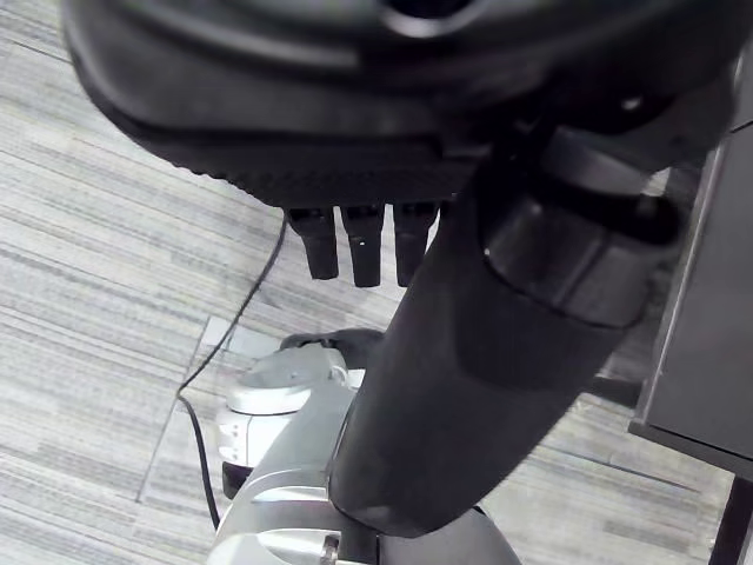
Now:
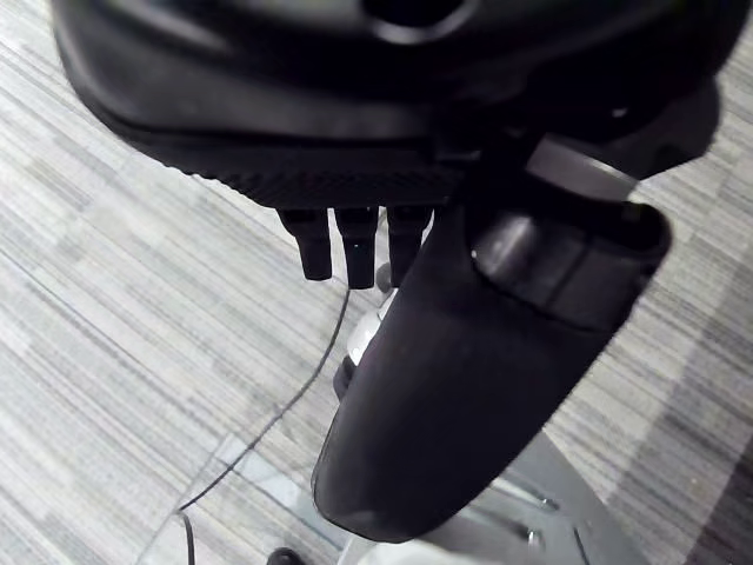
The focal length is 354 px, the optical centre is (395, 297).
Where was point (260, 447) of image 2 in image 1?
[245, 321]
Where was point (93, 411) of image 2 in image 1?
[55, 333]
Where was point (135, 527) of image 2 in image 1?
[141, 427]
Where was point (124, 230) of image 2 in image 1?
[23, 140]
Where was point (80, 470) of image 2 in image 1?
[61, 392]
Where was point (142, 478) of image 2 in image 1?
[133, 380]
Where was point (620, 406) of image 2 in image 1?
hidden
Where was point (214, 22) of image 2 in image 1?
on the gripper
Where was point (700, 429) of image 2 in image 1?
hidden
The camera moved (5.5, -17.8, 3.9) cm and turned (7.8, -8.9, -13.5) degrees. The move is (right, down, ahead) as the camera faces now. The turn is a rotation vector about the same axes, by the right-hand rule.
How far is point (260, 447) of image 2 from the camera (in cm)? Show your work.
Match in image 1: (245, 321)
Lens distortion: small
Without the rotation = (245, 321) rotated by (-7.8, 8.9, 13.5) degrees = (298, 339)
Parallax in y = 339 − 447 = -108 px
Pixels from centre = 339 − 297 = 42 px
Depth = (focal length × move down − pixels from centre × move ahead) ÷ parallax = (354 × (-17.8) − 42 × 3.9) ÷ (-108) = (-6301.2 − 163.8) ÷ (-108) = -6465 ÷ (-108) = 59.9 cm
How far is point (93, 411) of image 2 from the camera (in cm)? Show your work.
Match in image 1: (55, 333)
Lens distortion: small
Without the rotation = (55, 333) rotated by (-7.8, 8.9, 13.5) degrees = (141, 309)
Parallax in y = 309 − 411 = -102 px
Pixels from centre = 309 − 297 = 12 px
Depth = (focal length × move down − pixels from centre × move ahead) ÷ parallax = (354 × (-17.8) − 12 × 3.9) ÷ (-102) = (-6301.2 − 46.8) ÷ (-102) = -6348 ÷ (-102) = 62.2 cm
